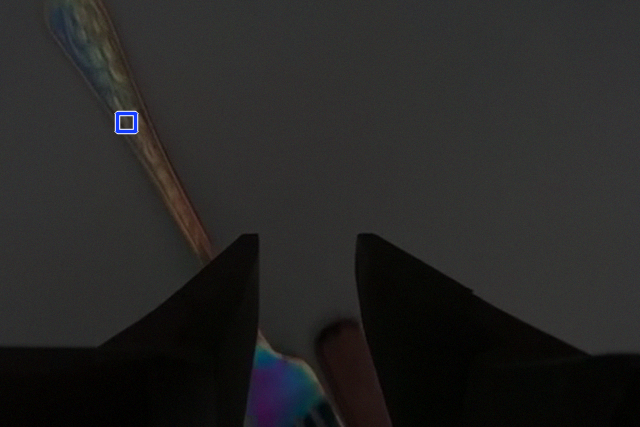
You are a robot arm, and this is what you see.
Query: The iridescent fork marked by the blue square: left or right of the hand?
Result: I'd say left.
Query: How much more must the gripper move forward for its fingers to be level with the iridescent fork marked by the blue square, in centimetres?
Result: 5.3 cm along the approach axis.
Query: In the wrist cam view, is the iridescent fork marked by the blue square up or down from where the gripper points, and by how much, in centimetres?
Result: I'd say 1.8 cm up.
